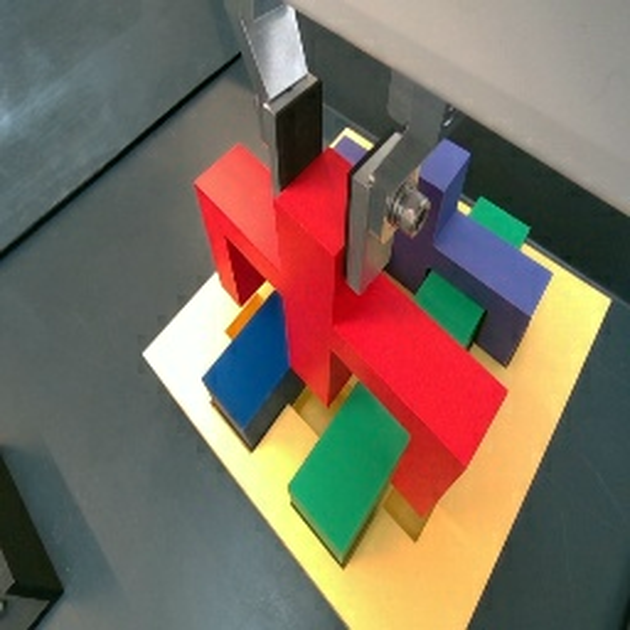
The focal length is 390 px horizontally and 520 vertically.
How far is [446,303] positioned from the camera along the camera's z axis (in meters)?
0.24

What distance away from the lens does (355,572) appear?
20.3cm

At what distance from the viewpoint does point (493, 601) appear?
24.0 cm

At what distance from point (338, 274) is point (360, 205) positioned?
0.096 feet

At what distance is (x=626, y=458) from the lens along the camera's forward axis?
0.880 ft

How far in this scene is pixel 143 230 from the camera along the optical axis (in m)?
0.39

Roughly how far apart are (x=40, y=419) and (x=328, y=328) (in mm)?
282

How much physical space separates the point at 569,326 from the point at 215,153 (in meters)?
0.36

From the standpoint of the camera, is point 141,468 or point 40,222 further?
point 40,222

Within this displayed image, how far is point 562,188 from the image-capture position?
0.31 m

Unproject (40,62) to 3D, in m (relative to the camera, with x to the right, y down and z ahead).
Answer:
(-0.284, -0.201, 0.404)

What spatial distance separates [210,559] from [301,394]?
105mm

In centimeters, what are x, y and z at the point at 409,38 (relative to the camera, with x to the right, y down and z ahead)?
(2.0, -4.0, 7.3)

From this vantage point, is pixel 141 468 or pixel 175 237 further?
pixel 175 237

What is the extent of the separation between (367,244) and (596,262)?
29.6cm

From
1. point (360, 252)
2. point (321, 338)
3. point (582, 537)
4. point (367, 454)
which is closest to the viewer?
point (360, 252)

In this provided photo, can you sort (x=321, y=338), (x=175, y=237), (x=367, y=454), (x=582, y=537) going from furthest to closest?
(x=175, y=237), (x=582, y=537), (x=367, y=454), (x=321, y=338)

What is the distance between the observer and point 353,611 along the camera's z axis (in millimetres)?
196

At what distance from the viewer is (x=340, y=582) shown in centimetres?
20.2

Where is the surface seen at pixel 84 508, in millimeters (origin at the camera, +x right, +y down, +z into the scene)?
(-166, 108, 283)

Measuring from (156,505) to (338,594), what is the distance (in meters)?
0.15

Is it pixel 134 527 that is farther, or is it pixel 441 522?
pixel 134 527

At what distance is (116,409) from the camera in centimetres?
31.3
